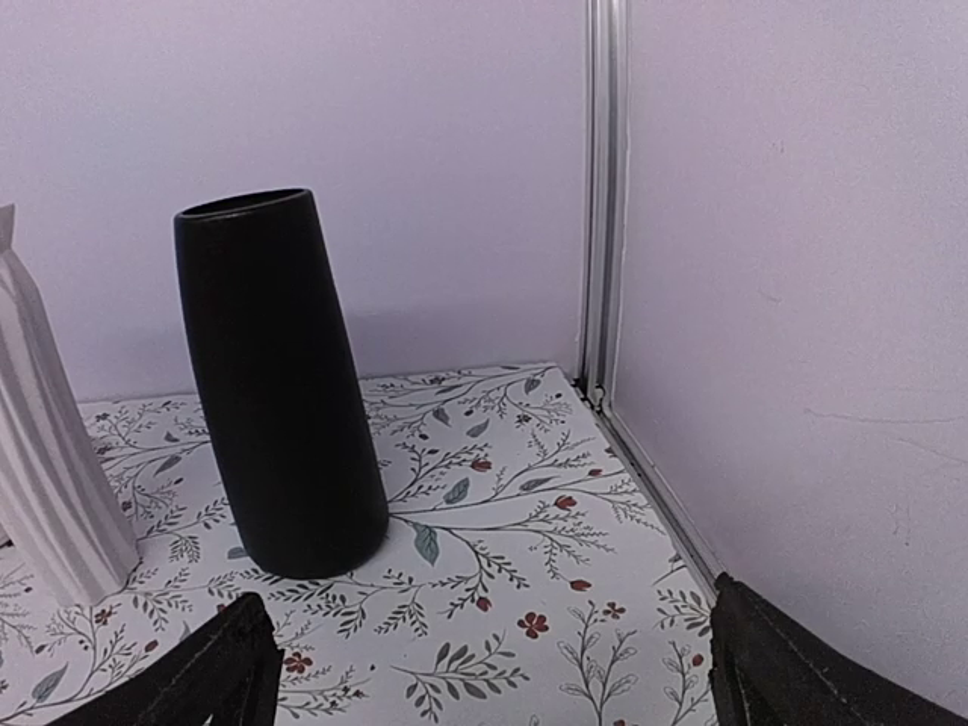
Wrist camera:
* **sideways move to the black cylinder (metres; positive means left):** 0.097
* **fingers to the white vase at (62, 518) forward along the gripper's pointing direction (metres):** 0.095
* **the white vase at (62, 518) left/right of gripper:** left
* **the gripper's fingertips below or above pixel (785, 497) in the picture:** below
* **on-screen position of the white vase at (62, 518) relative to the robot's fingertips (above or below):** above
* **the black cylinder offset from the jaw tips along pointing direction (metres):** 0.139
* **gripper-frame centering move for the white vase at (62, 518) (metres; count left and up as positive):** (0.241, -0.085)
